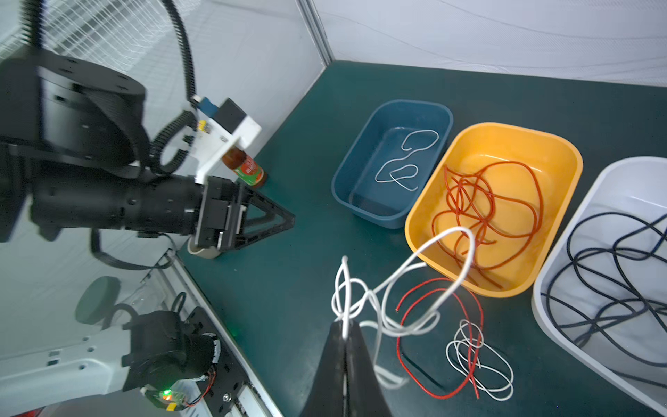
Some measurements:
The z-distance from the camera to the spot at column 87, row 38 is 40.5 cm.
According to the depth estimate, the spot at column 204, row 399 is 39.5 cm from the camera.
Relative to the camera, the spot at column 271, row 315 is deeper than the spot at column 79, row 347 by 15.2 cm.
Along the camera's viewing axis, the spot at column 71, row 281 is 50.3 cm out.
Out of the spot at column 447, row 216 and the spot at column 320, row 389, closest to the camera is the spot at column 320, row 389.
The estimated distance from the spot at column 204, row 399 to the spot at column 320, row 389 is 47.9 cm.
